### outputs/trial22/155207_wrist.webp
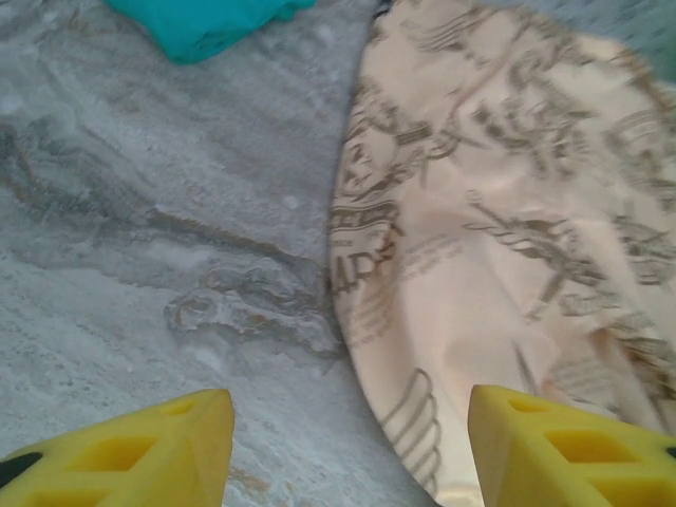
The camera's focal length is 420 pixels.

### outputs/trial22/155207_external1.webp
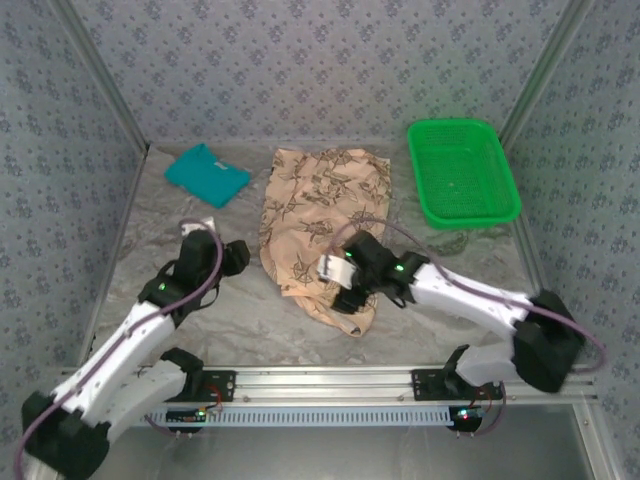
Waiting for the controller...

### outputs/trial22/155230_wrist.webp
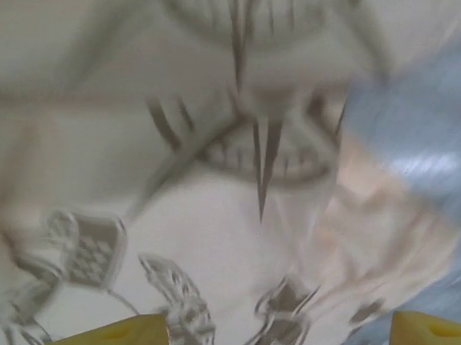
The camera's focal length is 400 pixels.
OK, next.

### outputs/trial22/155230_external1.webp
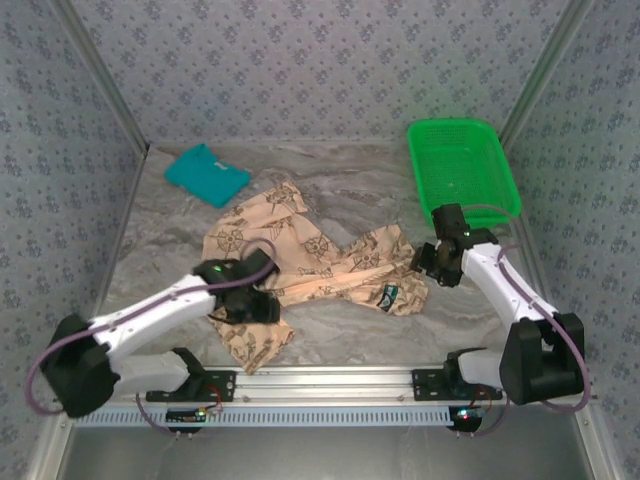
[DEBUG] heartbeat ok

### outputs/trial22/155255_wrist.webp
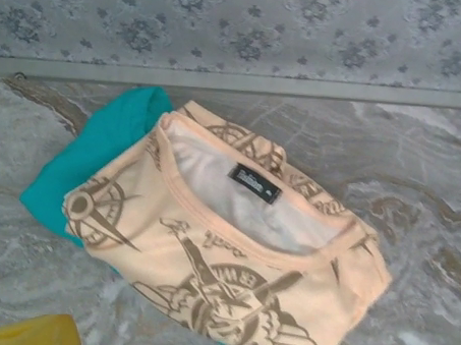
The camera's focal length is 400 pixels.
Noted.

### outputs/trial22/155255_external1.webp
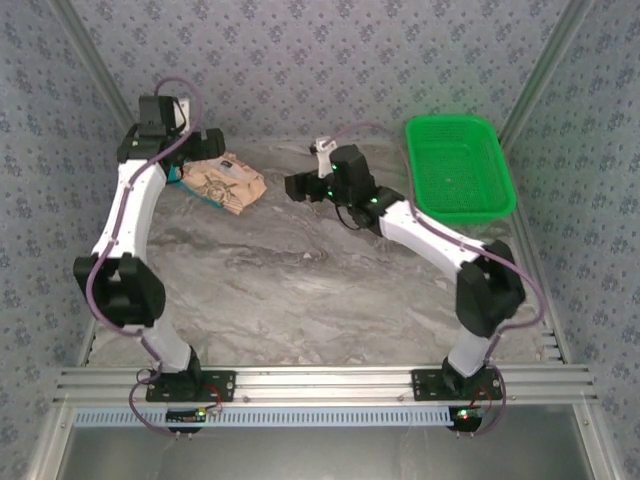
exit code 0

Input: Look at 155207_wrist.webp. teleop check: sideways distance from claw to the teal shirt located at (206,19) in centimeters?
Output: That's 9.8 cm left.
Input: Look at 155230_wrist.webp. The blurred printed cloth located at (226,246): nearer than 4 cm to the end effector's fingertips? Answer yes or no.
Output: No.
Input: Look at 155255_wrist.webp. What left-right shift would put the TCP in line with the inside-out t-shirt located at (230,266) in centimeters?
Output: Roughly 3.3 cm left.
